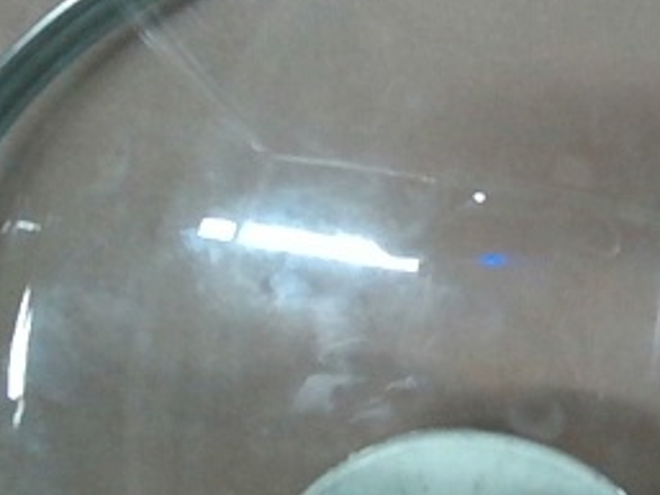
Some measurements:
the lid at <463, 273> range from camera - 185 mm
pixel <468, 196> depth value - 182 mm
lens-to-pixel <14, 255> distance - 202 mm
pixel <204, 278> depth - 194 mm
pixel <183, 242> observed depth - 193 mm
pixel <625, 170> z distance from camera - 175 mm
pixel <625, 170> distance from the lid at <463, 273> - 35 mm
